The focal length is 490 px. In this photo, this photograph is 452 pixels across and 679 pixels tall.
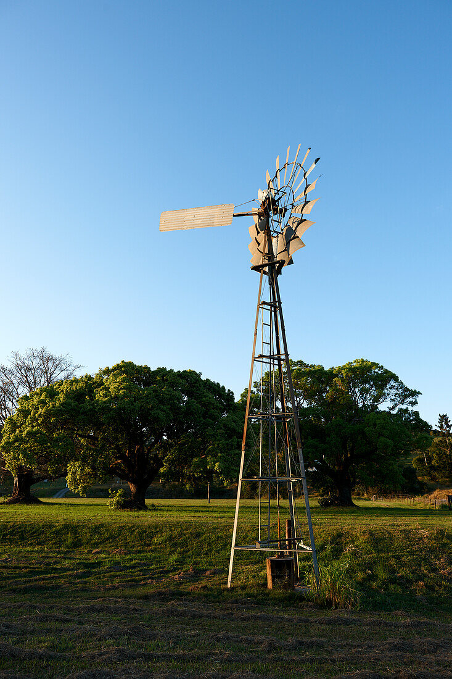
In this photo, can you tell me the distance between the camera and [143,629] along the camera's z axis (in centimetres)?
843

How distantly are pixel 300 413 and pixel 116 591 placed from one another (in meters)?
19.7

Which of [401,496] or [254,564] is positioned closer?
[254,564]

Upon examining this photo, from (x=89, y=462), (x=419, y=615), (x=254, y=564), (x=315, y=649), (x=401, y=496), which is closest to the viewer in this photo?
(x=315, y=649)

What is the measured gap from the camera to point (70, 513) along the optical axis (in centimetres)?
2483

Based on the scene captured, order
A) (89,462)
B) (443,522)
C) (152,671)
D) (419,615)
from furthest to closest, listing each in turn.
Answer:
(89,462), (443,522), (419,615), (152,671)

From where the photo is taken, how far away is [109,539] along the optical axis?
18.5 m

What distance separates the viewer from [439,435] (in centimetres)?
7594

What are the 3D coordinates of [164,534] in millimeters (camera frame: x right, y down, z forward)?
(-2309, 7382, 18484)

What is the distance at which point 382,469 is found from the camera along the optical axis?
94.7 ft

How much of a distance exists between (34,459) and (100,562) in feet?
38.7

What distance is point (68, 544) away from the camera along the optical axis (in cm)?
1828

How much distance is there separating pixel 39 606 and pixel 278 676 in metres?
6.59

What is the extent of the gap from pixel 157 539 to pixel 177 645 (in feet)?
35.7

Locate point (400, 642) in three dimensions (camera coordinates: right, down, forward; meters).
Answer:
(2.87, 4.99, 8.05)

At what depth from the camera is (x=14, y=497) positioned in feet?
111

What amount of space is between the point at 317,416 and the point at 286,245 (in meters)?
19.0

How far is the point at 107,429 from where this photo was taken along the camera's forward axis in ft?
89.8

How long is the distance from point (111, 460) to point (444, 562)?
18031mm

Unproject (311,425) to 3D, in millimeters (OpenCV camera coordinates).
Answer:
(5467, 5487, 31172)

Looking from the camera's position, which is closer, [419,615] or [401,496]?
[419,615]

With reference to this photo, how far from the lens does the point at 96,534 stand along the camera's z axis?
1898cm

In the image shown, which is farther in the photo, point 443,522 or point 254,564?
point 443,522
